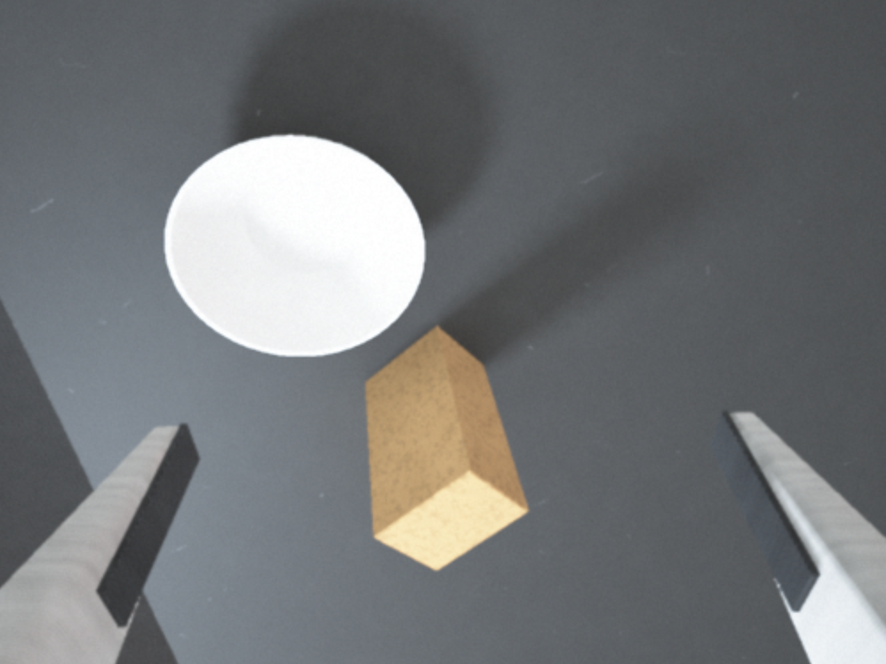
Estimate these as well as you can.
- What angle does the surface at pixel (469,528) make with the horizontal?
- roughly 0°
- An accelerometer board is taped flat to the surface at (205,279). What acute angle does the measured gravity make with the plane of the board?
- roughly 33°
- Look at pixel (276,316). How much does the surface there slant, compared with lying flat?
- roughly 52°
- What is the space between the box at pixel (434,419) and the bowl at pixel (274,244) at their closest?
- roughly 4.3 centimeters
